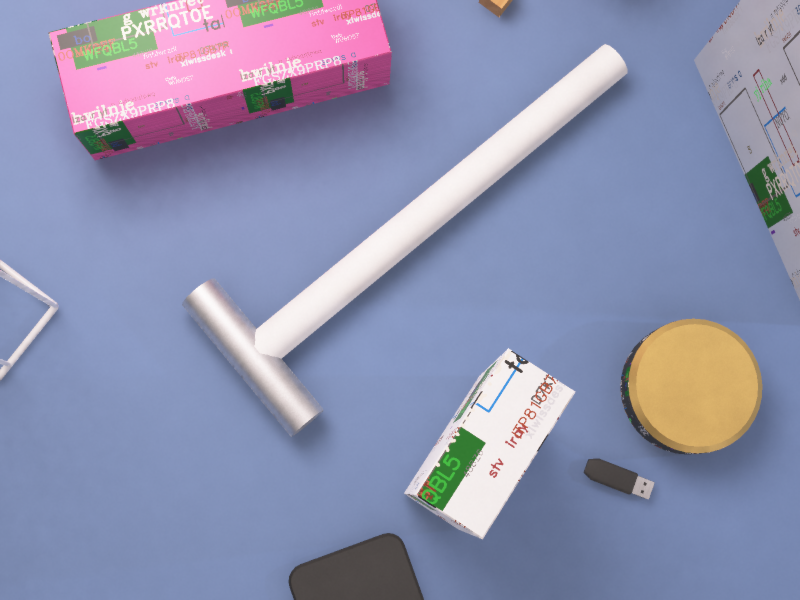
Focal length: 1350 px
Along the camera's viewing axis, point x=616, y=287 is 35 in out.
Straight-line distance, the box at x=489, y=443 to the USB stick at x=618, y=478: 8 in.
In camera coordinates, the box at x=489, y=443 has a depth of 27 in.
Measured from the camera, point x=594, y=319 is 35 in away.
